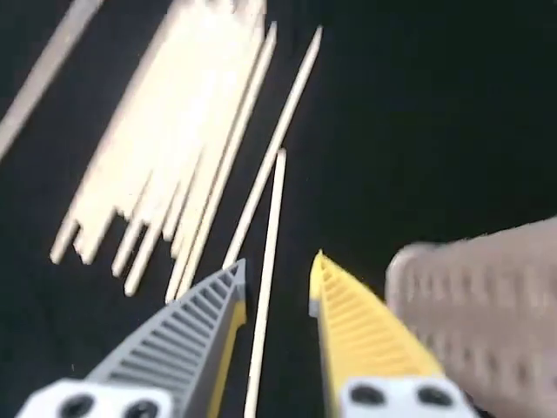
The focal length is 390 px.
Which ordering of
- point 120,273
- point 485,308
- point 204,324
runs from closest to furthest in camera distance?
point 204,324, point 485,308, point 120,273

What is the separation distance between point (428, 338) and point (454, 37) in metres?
0.21

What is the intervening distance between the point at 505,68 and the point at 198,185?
22.4 cm

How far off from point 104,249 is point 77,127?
79mm

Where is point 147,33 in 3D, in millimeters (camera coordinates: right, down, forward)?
(-81, -114, 266)

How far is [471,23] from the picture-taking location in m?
0.28

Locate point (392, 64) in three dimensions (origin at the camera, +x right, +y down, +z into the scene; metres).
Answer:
(0.084, -0.095, 0.269)

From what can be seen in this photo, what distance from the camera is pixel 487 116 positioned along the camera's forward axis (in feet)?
0.86

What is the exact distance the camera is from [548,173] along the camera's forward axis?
10.09 inches

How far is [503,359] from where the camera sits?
0.12m

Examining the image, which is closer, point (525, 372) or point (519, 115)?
point (525, 372)

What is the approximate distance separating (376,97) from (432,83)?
4.0 centimetres

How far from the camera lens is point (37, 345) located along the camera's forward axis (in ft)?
0.71

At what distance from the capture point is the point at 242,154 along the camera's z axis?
247 millimetres

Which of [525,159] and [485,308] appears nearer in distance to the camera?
[485,308]

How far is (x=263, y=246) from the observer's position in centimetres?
23.4

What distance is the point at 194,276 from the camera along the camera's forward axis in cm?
22.8
